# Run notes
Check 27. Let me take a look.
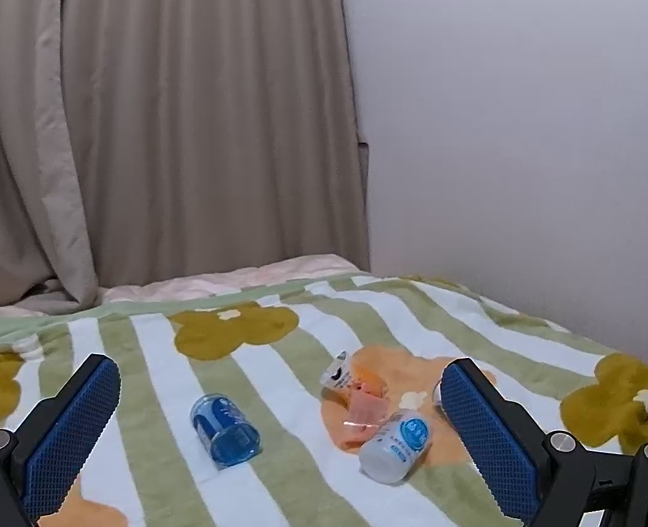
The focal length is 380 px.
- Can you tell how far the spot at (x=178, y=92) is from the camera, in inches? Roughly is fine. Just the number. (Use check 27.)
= 39
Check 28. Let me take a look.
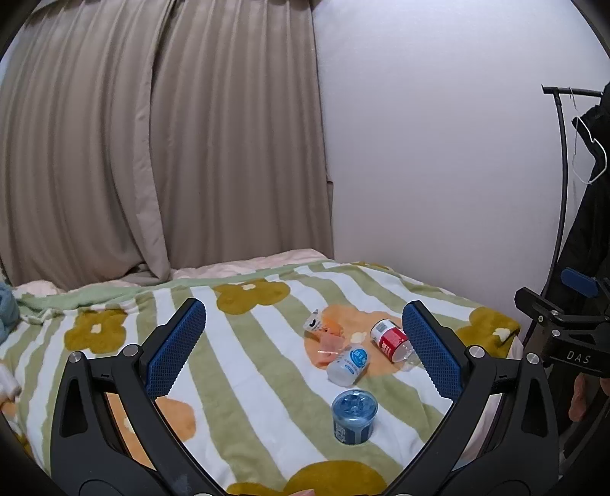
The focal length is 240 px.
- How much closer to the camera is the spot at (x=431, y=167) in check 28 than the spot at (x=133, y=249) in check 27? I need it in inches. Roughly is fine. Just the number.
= 8
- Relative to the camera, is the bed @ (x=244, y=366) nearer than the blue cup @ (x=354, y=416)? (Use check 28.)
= no
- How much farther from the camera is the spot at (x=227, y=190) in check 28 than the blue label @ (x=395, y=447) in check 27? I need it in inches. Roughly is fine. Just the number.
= 28
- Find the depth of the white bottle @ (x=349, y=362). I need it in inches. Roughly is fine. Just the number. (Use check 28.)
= 15
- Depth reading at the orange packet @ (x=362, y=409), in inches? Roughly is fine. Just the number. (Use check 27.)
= 18
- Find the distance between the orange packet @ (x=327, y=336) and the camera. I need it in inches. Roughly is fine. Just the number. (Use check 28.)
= 19
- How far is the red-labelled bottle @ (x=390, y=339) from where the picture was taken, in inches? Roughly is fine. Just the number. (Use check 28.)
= 17
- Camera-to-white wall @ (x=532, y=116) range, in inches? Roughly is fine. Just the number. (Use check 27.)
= 30
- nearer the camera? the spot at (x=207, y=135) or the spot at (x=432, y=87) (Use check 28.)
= spot at (x=432, y=87)
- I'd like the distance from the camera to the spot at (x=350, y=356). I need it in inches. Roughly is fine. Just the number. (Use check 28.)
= 16
